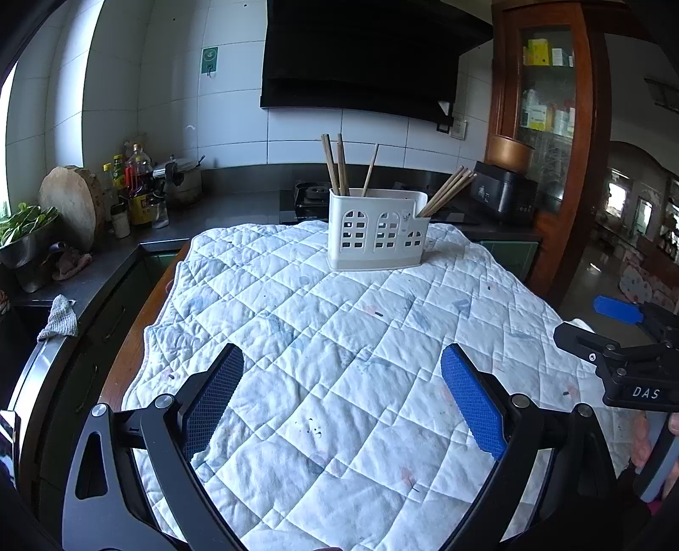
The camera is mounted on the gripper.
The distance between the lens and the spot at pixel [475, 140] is 118.7 cm.
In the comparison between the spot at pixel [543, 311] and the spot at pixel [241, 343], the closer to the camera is the spot at pixel [241, 343].
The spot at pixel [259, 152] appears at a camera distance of 103.4 cm.
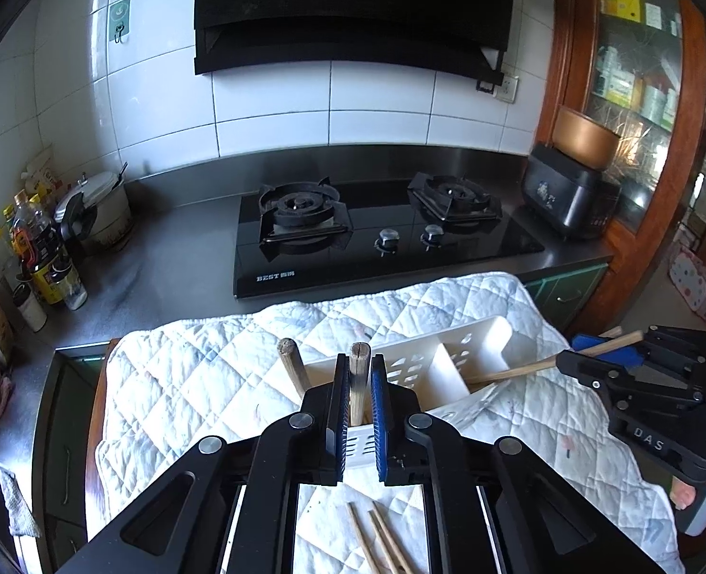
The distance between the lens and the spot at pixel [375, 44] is 56.9 cm.
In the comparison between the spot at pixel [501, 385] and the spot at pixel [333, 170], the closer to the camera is the spot at pixel [501, 385].
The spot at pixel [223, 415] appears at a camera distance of 31.0 cm.
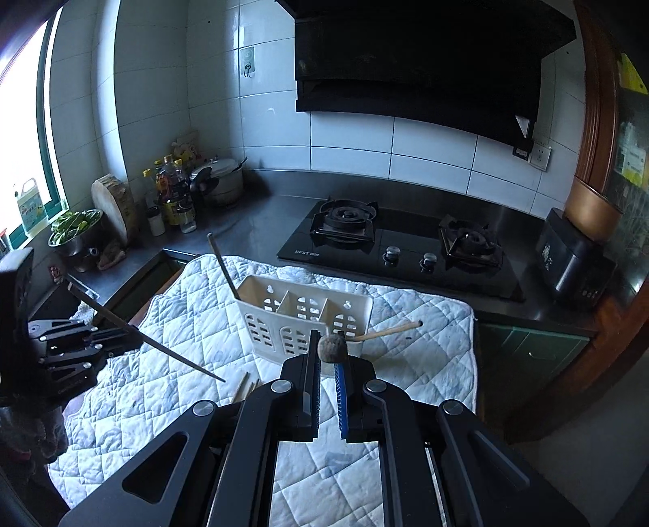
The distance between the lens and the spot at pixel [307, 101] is 75.5 cm.
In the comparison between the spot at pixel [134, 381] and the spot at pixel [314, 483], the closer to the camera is the spot at pixel [314, 483].
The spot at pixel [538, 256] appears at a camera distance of 63.0 cm.
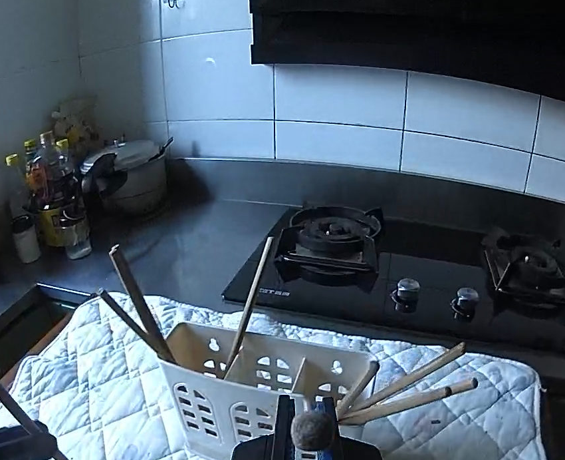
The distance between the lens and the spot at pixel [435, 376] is 49.0 cm.
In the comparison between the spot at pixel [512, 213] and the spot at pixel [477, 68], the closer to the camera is the spot at pixel [477, 68].
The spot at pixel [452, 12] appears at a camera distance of 72.7 cm.
